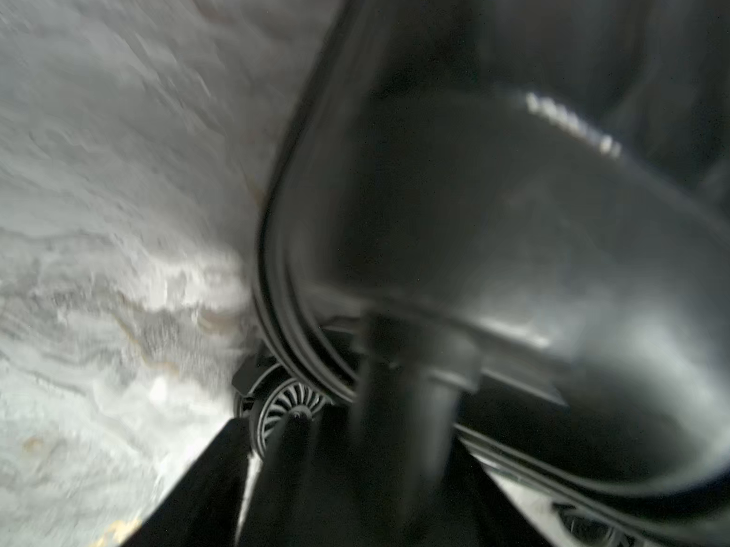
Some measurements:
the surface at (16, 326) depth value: 17 centimeters.
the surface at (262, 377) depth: 21 centimeters.
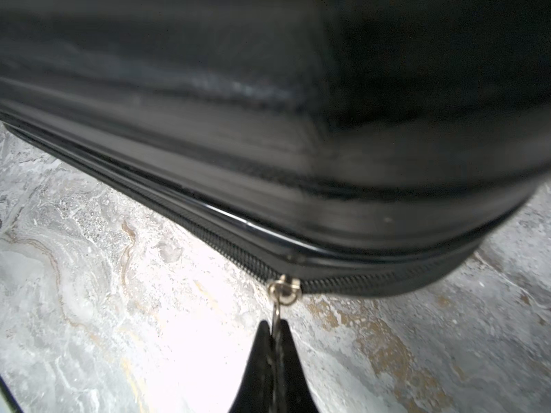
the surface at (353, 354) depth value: 16 centimeters.
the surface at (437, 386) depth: 15 centimeters.
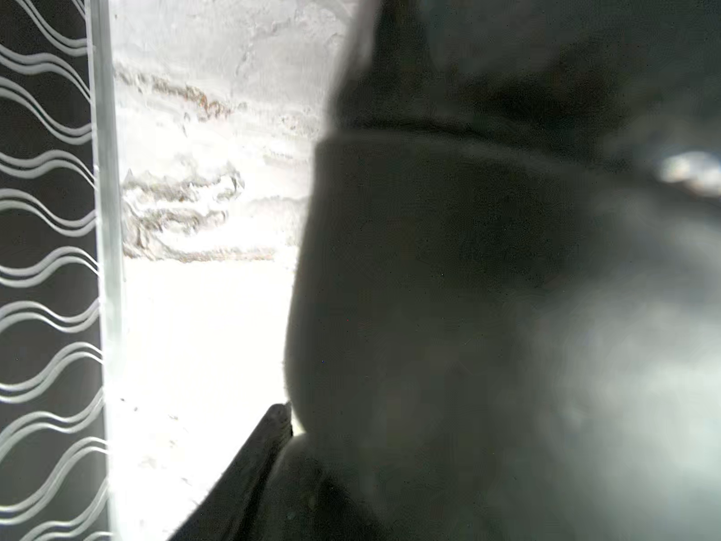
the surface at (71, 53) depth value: 29 centimeters.
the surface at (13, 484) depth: 23 centimeters.
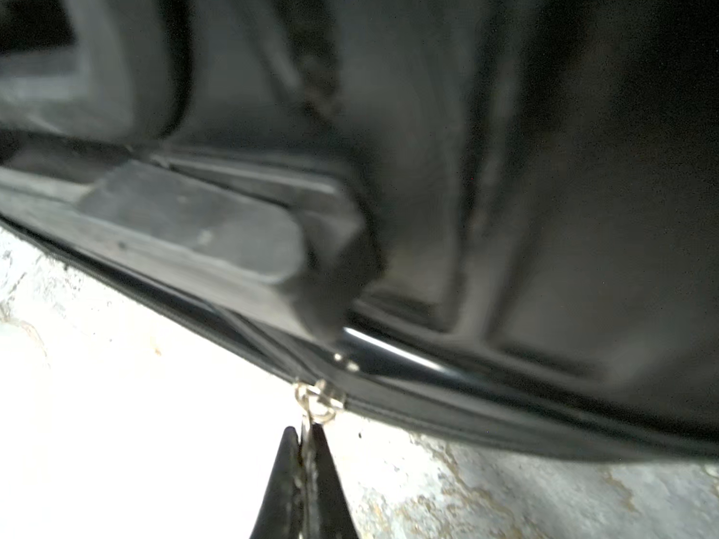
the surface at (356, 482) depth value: 16 centimeters.
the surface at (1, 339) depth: 24 centimeters.
